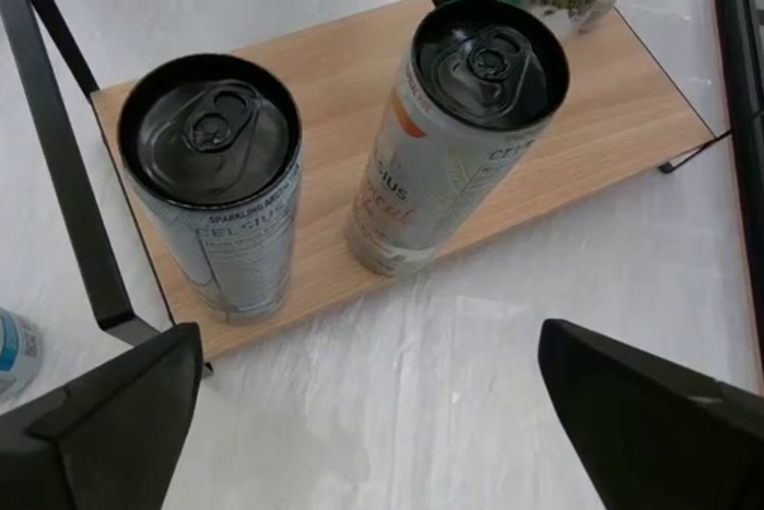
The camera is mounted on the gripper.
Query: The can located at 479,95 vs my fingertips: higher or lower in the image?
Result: Higher.
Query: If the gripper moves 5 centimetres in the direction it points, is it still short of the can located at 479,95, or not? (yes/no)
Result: Yes.
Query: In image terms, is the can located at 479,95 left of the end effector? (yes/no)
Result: No.
